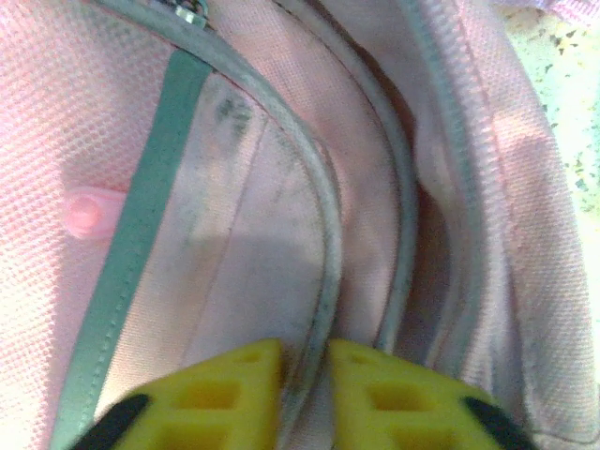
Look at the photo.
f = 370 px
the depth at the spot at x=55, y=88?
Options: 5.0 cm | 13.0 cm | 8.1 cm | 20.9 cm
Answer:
8.1 cm
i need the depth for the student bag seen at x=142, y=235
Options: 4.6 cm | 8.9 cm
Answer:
8.9 cm
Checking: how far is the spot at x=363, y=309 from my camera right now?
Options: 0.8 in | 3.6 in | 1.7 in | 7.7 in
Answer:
3.6 in
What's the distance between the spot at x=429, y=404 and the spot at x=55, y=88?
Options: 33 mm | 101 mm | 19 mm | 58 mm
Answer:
101 mm
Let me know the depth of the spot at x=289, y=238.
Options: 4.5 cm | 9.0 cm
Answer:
9.0 cm
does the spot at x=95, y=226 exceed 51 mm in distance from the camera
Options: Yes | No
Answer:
Yes
